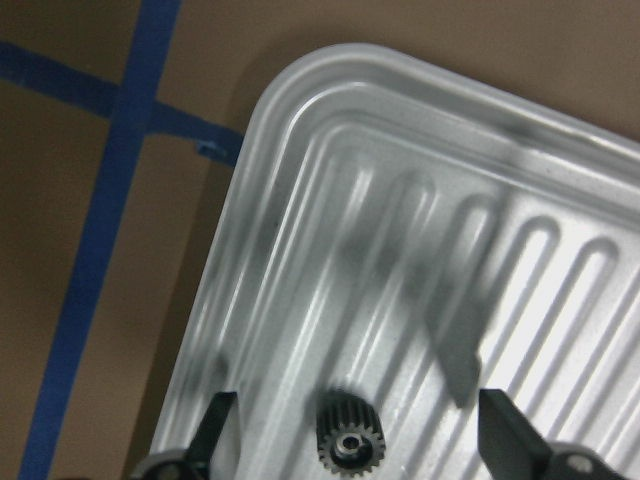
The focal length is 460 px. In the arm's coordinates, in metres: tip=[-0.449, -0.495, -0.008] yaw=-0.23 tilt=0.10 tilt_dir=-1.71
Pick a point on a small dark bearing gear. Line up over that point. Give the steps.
Small dark bearing gear: at (352, 445)
Going straight down, the gripper lands at: (357, 410)
Gap right in the image ≈ -0.002 m
Gap up in the image ≈ -0.005 m
Image right, in the arm's axes = (cos(yaw), sin(yaw)) = (cos(-0.23), sin(-0.23)) = (0.974, -0.228)
Image up, in the arm's axes = (-sin(yaw), cos(yaw)) = (0.228, 0.974)
Move = gap right × image right + gap up × image up = -0.002 × (0.974, -0.228) + (-0.005) × (0.228, 0.974) = (-0.003, -0.004) m
Target = tip + move = (-0.449, -0.495) + (-0.003, -0.004) = (-0.452, -0.499) m
Distance to move = √((-0.003)² + (-0.004)²) = 0.005 m
Lined up to begin with (within 0.02 m)? 0.005 < 0.02, so yes
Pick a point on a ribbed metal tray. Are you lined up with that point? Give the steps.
Ribbed metal tray: at (427, 240)
Going straight down, the gripper lands at: (357, 410)
Gap right in the image ≈ 0.021 m
Gap up in the image ≈ 0.061 m
Image right, in the arm's axes = (cos(yaw), sin(yaw)) = (cos(-0.23), sin(-0.23)) = (0.974, -0.228)
Image up, in the arm's axes = (-sin(yaw), cos(yaw)) = (0.228, 0.974)
Move = gap right × image right + gap up × image up = 0.021 × (0.974, -0.228) + 0.061 × (0.228, 0.974) = (0.034, 0.055) m
Target = tip + move = (-0.449, -0.495) + (0.034, 0.055) = (-0.415, -0.440) m
Distance to move = √(0.034² + 0.055²) = 0.065 m
Lined up (within 0.02 m)? 0.065 ≥ 0.02, so no
